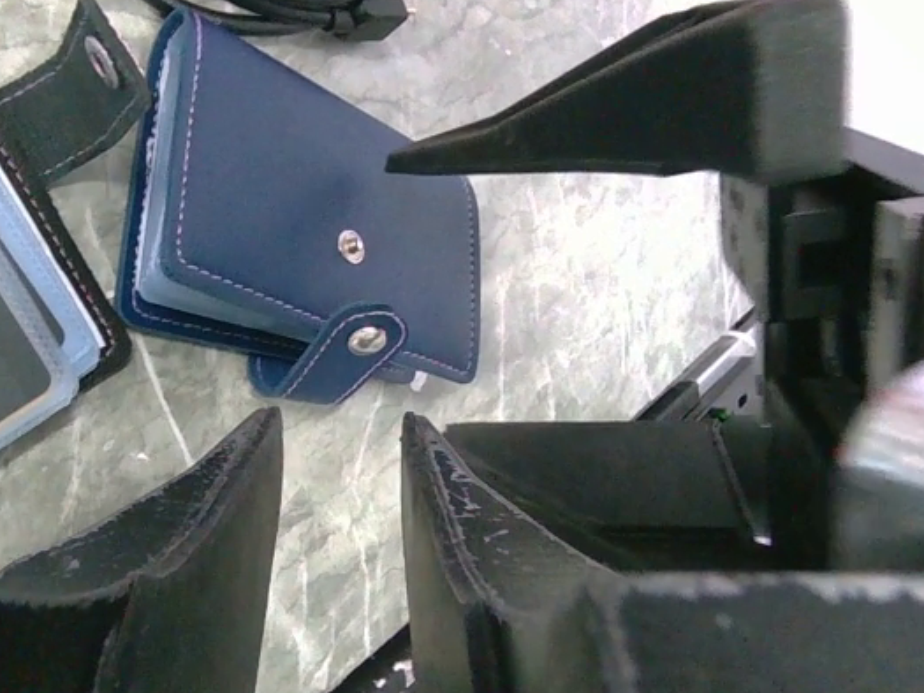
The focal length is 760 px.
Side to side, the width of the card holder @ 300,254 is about 3 inches.
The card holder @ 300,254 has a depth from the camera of 7 inches.
